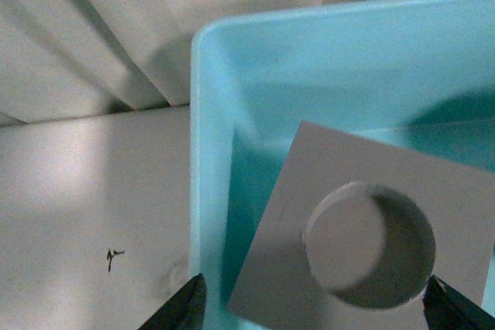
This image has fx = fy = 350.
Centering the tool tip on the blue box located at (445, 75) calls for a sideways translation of 0.08m right.
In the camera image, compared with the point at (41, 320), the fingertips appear higher.
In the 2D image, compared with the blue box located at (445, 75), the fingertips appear lower.
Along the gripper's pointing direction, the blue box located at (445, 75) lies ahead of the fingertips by 0.12m.
